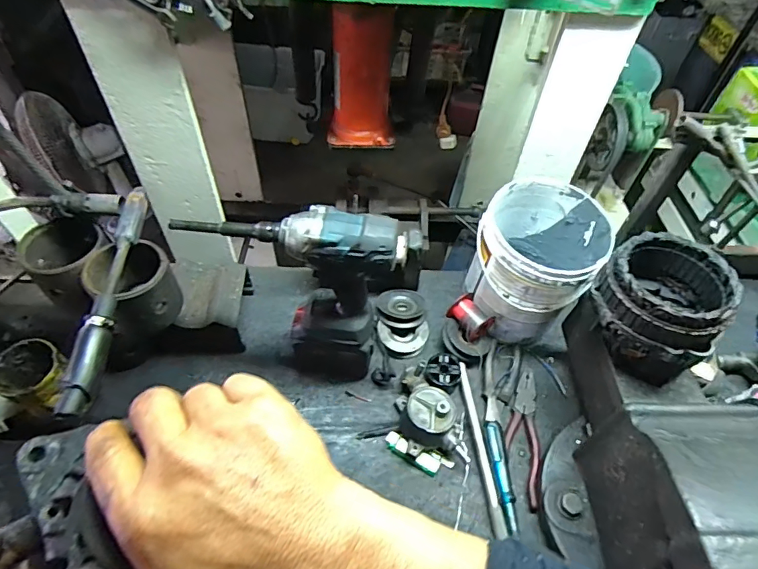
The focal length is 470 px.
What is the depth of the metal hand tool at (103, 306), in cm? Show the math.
Edges: (142, 189), (69, 418)
Real size across the view ≈ 25.6 cm
Size in pixels = √((142 − 69)² + (418 − 189)²) = 240 px
Distance from the camera = focal length × real size ÷ size in pixels = 470 × 25.6 ÷ 240 = 50.1 cm
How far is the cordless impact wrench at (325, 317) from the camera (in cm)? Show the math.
Edges: (168, 225), (421, 270)
Real size across the view ≈ 33.5 cm
Size in pixels = √((421 − 168)² + (270 − 225)²) = 257 px
Distance from the camera = focal length × real size ÷ size in pixels = 470 × 33.5 ÷ 257 = 61.3 cm
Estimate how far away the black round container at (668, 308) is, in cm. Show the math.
Edges: (705, 245), (626, 373)
Real size across the view ≈ 17.7 cm
Size in pixels = √((705 − 626)² + (373 − 245)²) = 150 px
Distance from the camera = focal length × real size ÷ size in pixels = 470 × 17.7 ÷ 150 = 55.5 cm
